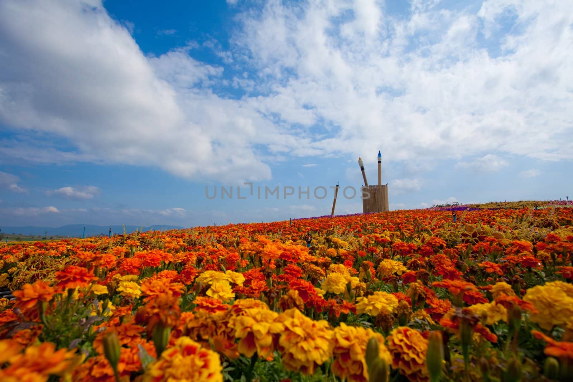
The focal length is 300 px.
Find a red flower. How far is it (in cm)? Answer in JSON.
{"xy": [74, 277], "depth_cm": 35.5}
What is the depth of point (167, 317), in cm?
25.3
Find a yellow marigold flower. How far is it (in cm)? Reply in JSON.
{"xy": [304, 342], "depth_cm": 26.8}
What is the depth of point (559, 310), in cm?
30.7
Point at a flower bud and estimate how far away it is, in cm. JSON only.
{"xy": [111, 349], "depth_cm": 23.3}
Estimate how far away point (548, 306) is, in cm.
31.4
